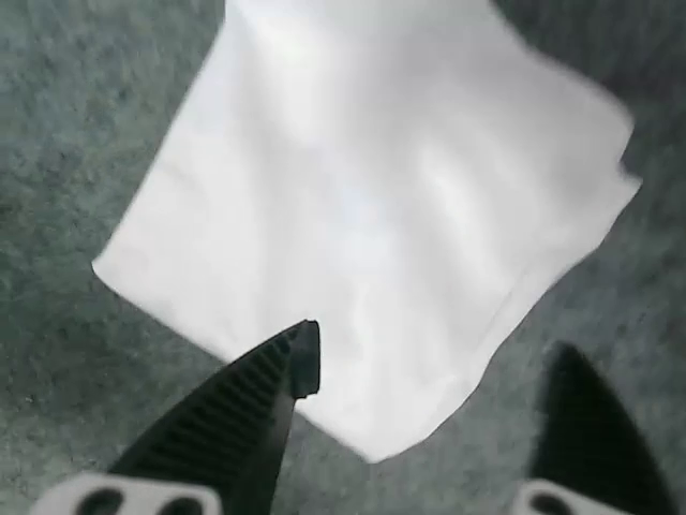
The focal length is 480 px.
how far is the white shirt @ [376, 205] from the point at [206, 161] in real life
Answer in a sentence.
Answer:
As the crow flies, the point at [206, 161] to the white shirt @ [376, 205] is 7.1 centimetres.
How far from the camera would you say the point at [449, 93] is? Answer in a sentence.
Answer:
The point at [449, 93] lies at roughly 17.7 centimetres from the camera.
Give me the depth of the point at [206, 161]. Answer in a sentence.
Answer:
Relative to the camera, the point at [206, 161] sits at a depth of 19.4 centimetres.
Estimate the distance between the camera and the point at [566, 157]. Answer in a sentence.
Answer:
Looking through the camera, the point at [566, 157] is about 17.8 centimetres away.
Give me the range from the camera to the white shirt @ [376, 205]. Answer in a sentence.
Answer:
The white shirt @ [376, 205] sits 19.1 centimetres from the camera.
